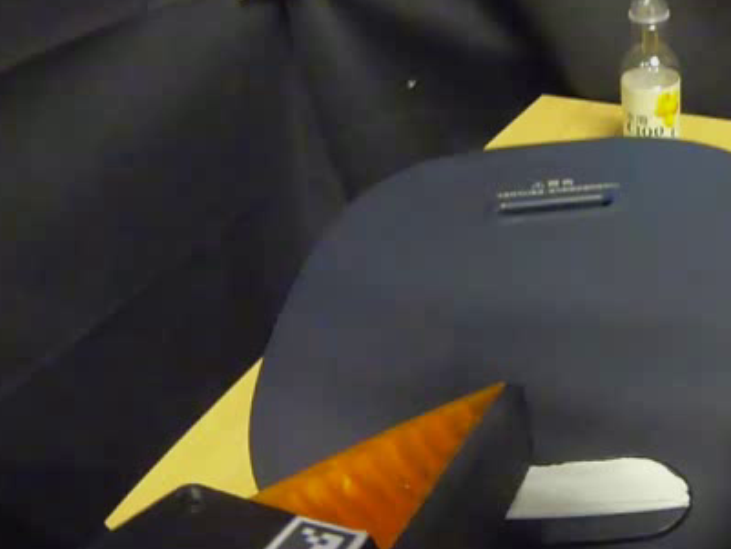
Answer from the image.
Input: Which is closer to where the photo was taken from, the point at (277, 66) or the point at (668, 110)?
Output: The point at (668, 110).
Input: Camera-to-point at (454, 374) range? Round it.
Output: About 20cm.
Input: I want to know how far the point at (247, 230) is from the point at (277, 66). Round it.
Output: About 28cm.
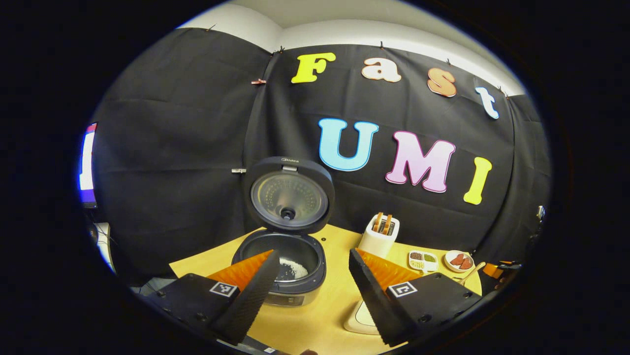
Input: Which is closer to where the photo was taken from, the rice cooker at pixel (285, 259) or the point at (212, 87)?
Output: The rice cooker at pixel (285, 259).
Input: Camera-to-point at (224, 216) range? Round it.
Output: About 91cm.
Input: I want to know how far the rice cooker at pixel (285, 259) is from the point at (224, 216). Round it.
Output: About 69cm.
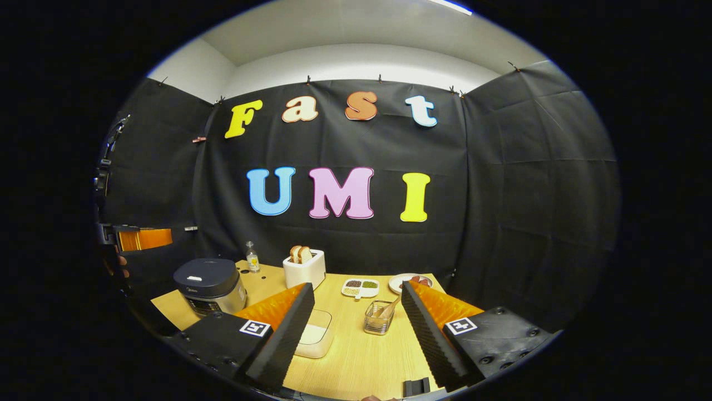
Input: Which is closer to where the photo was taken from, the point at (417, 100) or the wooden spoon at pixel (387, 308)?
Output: The wooden spoon at pixel (387, 308).
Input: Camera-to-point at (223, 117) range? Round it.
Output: About 81cm.
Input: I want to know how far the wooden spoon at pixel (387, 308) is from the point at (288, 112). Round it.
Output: About 124cm.
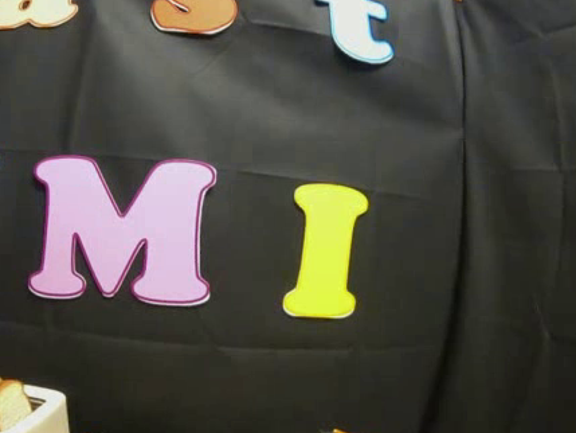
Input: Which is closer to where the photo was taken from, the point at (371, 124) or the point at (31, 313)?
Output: The point at (31, 313).
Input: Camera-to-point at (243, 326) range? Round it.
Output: About 84cm.
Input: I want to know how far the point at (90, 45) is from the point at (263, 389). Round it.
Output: About 91cm.
